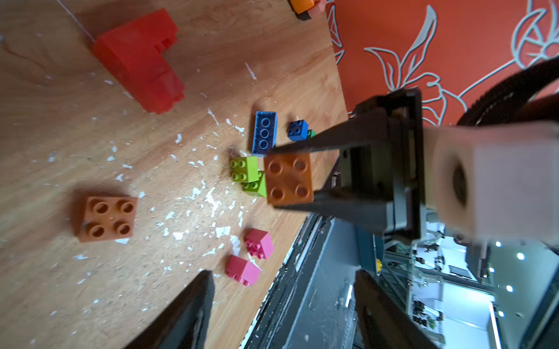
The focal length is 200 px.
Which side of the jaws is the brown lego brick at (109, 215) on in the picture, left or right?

left

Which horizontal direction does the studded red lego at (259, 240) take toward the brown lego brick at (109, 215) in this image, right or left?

left

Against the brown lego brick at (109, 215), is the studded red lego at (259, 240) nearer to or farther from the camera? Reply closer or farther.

farther

